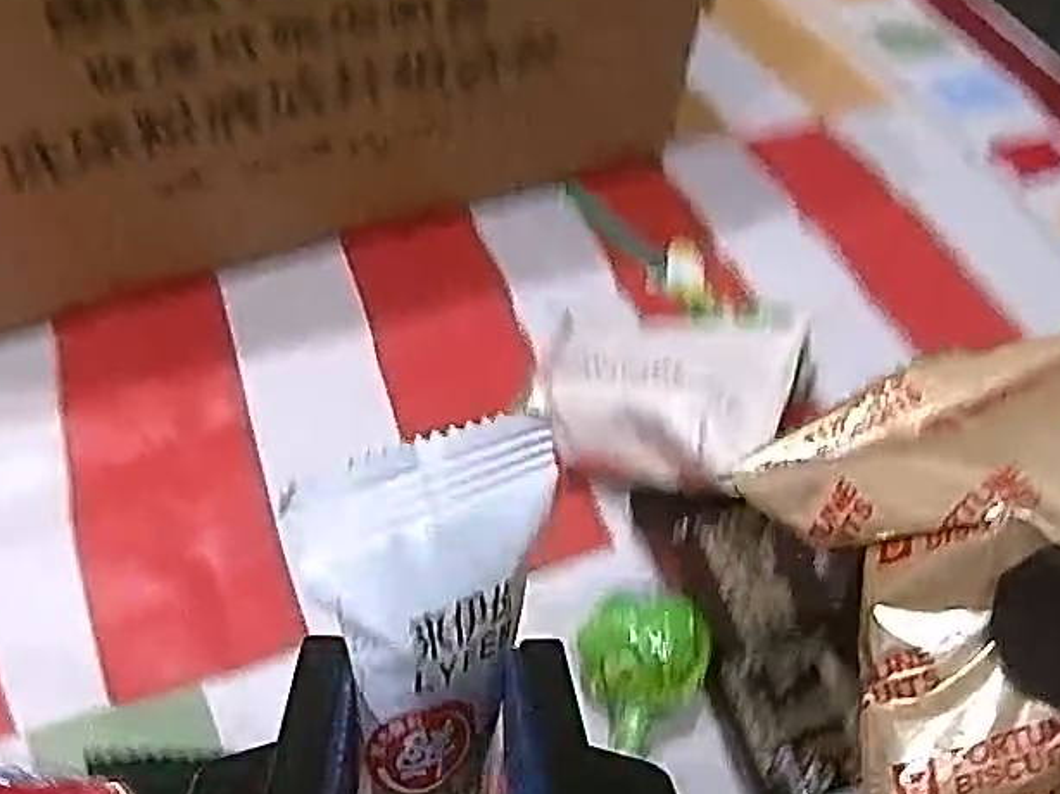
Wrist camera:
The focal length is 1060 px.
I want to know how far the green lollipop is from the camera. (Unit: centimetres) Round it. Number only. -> 19
